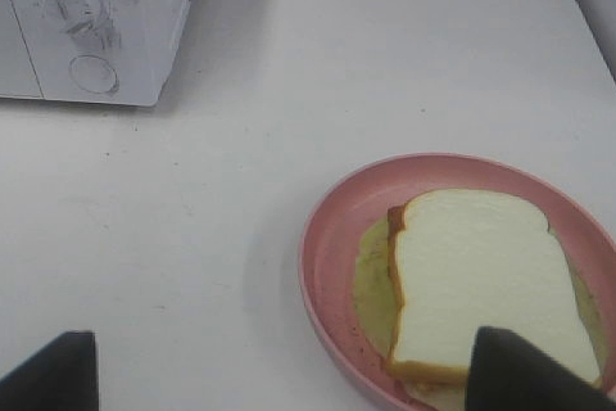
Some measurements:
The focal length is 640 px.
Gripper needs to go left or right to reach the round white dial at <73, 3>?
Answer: left
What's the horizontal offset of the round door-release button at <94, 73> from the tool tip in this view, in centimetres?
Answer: left 13.9
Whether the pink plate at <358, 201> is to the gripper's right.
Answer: yep
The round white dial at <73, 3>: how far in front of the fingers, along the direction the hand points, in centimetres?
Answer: 36.2
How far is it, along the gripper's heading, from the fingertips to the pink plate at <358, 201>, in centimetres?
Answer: 33.0
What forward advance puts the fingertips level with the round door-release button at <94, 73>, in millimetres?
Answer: 410
